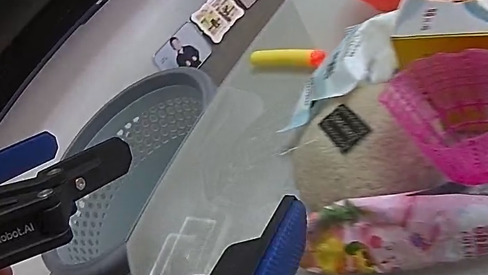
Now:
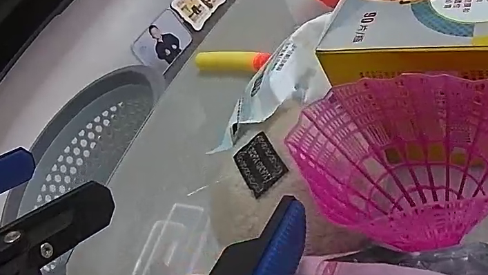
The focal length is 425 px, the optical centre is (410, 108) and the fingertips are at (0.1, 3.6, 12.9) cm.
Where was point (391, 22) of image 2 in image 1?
[449, 15]
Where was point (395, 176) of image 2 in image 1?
[459, 130]
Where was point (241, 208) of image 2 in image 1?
[329, 163]
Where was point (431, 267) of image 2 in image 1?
out of view
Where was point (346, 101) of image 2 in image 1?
[421, 71]
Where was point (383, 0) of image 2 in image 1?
out of view
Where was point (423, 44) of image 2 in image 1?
[477, 31]
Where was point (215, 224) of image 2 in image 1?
[298, 179]
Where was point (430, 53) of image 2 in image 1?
[482, 37]
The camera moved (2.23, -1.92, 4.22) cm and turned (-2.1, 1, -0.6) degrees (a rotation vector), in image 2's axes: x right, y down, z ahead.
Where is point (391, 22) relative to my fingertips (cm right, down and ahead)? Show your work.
Same point in image 1: (449, 15)
Lens distortion: small
Without the rotation = (449, 15) rotated by (2.1, -1, 0.6) degrees = (443, -1)
Parallax in x = 443 - 391 = 52 px
Pixels from centre = 443 - 410 = 33 px
Depth = (focal length × move right - pixels from centre × move ahead) / parallax = (425 × 2.23 - 33 × 4.22) / 52 = (947.75 - 139.26) / 52 = 808.49 / 52 = 15.5 cm
Right of the camera = (x - centre x) × depth / focal length = (391 - 410) × 15.5 / 425 = -0.7 cm
Down from the camera = (y - centre y) × depth / focal length = (22 - 108) × 15.5 / 425 = -3.1 cm
Offset = (right, down, depth) - fingertips = (-0.7, -3.1, 15.5) - (0.1, 3.6, 12.9) = (-0.8, -6.7, 2.6) cm
Between the fingers? no
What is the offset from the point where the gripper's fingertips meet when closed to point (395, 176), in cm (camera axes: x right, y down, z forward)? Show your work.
Same point in image 1: (459, 130)
Lens distortion: small
Without the rotation = (459, 130) rotated by (2.1, -1, 0.6) degrees = (451, 115)
Parallax in y = 115 - 176 = -61 px
Pixels from centre = 115 - 108 = 7 px
Depth = (focal length × move down - pixels from centre × move ahead) / parallax = (425 × (-1.92) - 7 × 4.22) / (-61) = (-816 - 29.54) / (-61) = -845.54 / (-61) = 13.9 cm
Right of the camera = (x - centre x) × depth / focal length = (395 - 410) × 13.9 / 425 = -0.5 cm
Down from the camera = (y - centre y) × depth / focal length = (176 - 108) × 13.9 / 425 = 2.2 cm
Offset = (right, down, depth) - fingertips = (-0.5, 2.2, 13.9) - (0.1, 3.6, 12.9) = (-0.6, -1.4, 1.0) cm
Between the fingers? maybe
